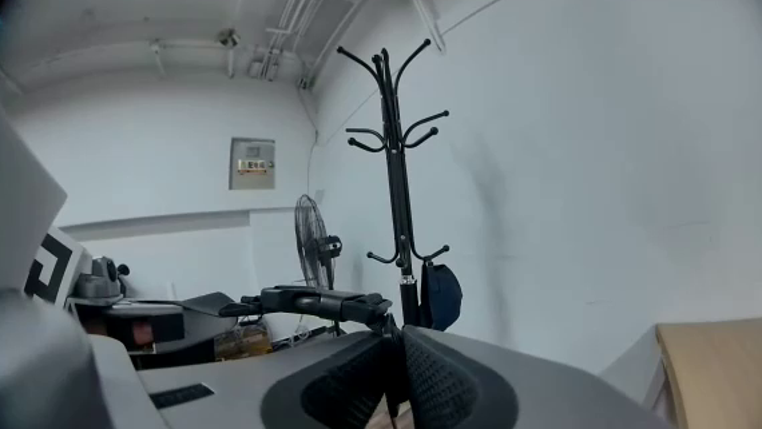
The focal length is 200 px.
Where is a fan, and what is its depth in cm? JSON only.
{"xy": [317, 247], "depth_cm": 148.2}
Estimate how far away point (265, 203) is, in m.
2.021
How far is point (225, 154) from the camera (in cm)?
176.6
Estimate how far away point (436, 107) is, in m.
0.981
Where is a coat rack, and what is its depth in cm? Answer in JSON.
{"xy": [395, 140], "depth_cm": 57.7}
